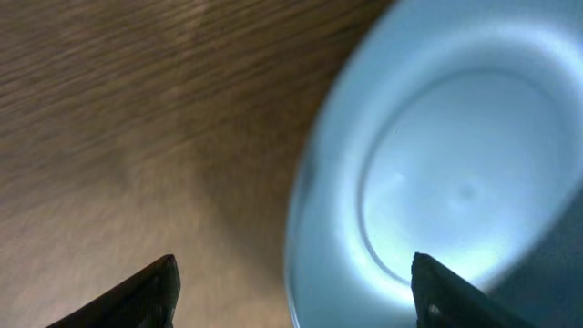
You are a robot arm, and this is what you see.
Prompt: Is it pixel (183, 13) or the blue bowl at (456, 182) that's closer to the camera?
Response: It's pixel (183, 13).

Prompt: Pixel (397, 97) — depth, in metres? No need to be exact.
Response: It's roughly 0.13 metres from the lens.

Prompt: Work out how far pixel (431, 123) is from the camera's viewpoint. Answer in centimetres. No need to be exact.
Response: About 14 centimetres from the camera.

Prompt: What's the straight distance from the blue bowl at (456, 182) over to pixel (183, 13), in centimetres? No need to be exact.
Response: roughly 15 centimetres

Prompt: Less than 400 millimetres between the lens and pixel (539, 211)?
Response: yes

